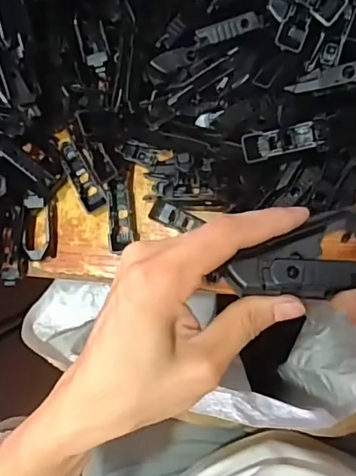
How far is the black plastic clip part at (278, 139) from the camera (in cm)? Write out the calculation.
Edges: (241, 149), (326, 133)
Real span ≈ 5.6 cm
Span in the image = √((326 − 241)² + (149 − 133)²) = 86 px
Focal length ≈ 500 px
Depth = focal length × real span ÷ span in the image = 500 × 5.6 ÷ 86 = 32.6 cm
